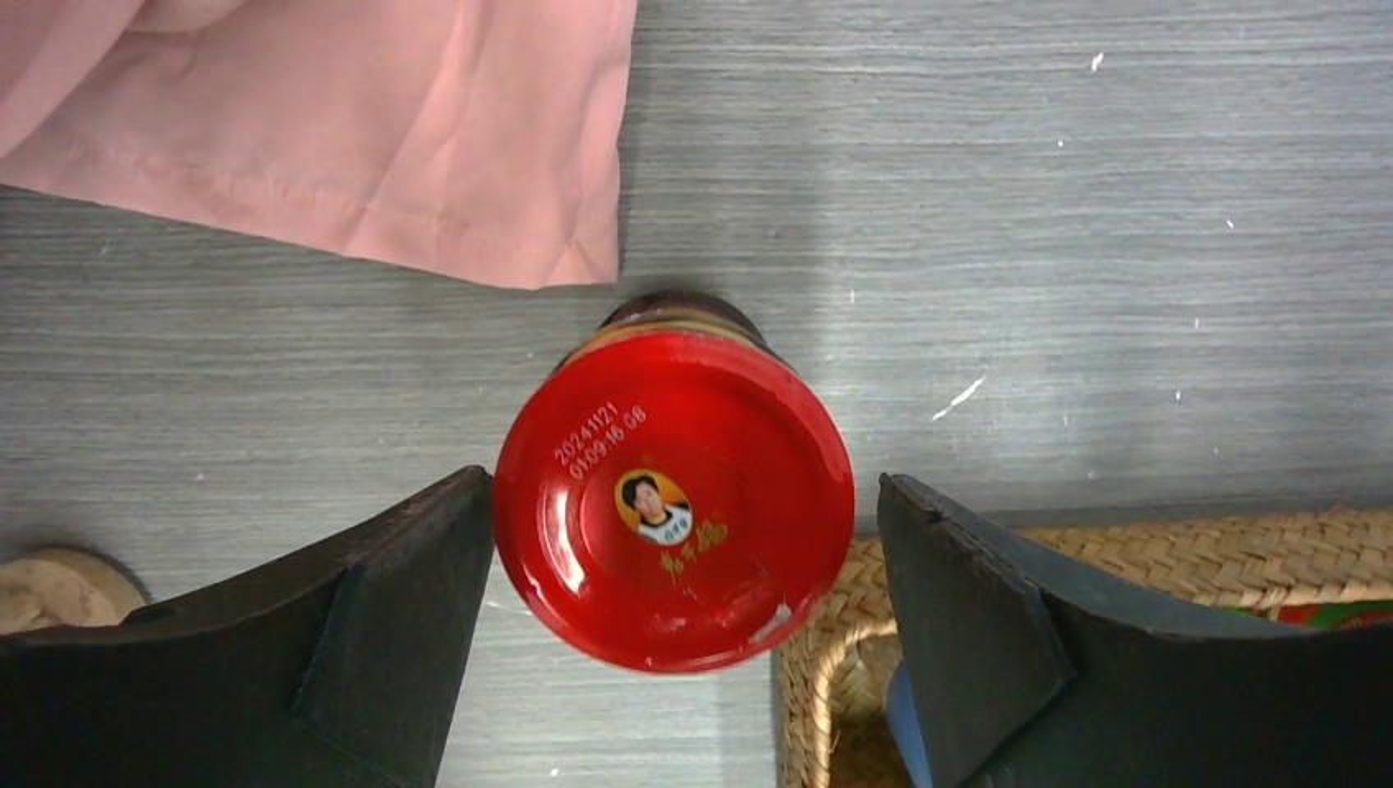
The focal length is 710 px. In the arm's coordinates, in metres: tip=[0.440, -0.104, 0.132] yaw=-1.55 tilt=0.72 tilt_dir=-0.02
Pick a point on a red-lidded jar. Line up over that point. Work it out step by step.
Red-lidded jar: pixel (674, 542)
Going straight down, the gripper lands at: (684, 483)
Offset right in the image ≈ -0.002 m
Offset up in the image ≈ -0.004 m
Image right, in the arm's axes = (cos(yaw), sin(yaw)) = (cos(-1.55), sin(-1.55)) = (0.021, -1.000)
Image up, in the arm's axes = (-sin(yaw), cos(yaw)) = (1.000, 0.021)
Move = offset right · image right + offset up · image up = -0.002 · (0.021, -1.000) + (-0.004) · (1.000, 0.021) = (-0.004, 0.002) m
Target = tip + move = (0.440, -0.104) + (-0.004, 0.002) = (0.436, -0.102) m
Length of the move = √((-0.004)² + 0.002²) = 0.004 m
Lined up before moving (within 0.02 m)? 0.004 < 0.02, so yes
